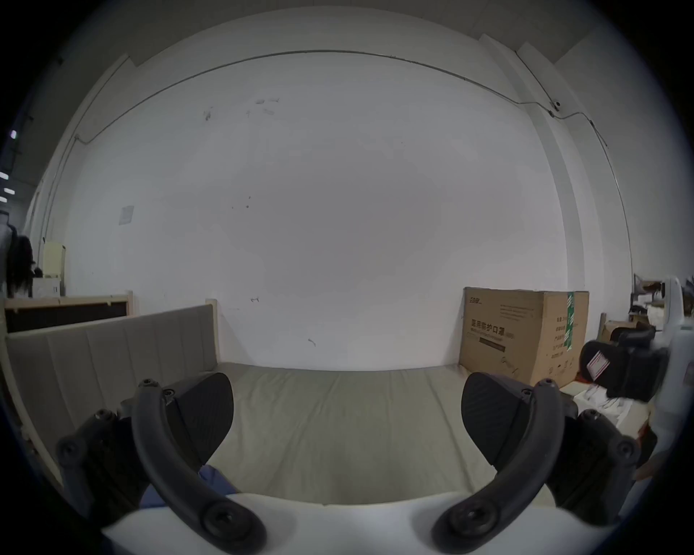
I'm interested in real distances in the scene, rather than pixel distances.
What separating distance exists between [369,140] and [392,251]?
0.762 meters

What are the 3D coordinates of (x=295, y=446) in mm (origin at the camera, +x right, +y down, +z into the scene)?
(-158, 510, 477)

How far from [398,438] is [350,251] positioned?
3.010ft

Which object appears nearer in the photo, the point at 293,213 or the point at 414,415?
the point at 414,415

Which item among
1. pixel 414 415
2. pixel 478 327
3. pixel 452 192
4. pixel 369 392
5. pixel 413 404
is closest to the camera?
pixel 414 415

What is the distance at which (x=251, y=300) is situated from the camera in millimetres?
1096

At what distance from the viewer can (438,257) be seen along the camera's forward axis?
45.72 inches

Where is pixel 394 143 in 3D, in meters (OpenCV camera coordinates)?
(0.310, -0.895, 1.153)

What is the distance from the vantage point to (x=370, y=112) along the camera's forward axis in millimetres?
1146

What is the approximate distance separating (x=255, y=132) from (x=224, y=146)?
245 mm

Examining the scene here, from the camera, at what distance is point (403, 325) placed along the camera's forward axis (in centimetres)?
114.3

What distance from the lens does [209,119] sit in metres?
1.082

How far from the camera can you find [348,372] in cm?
107.7

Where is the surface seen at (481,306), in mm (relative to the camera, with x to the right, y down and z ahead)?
(756, 158, 994)

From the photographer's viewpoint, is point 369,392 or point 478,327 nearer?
point 369,392

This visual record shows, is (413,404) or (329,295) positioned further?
(329,295)

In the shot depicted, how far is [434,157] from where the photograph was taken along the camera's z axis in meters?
1.164

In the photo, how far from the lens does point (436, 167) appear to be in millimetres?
1165

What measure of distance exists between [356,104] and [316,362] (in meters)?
1.767

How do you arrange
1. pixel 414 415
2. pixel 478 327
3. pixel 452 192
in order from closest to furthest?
pixel 414 415 < pixel 478 327 < pixel 452 192

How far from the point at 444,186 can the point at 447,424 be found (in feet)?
4.289

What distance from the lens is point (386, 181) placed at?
3.768ft

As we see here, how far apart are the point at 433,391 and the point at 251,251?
47.93 inches
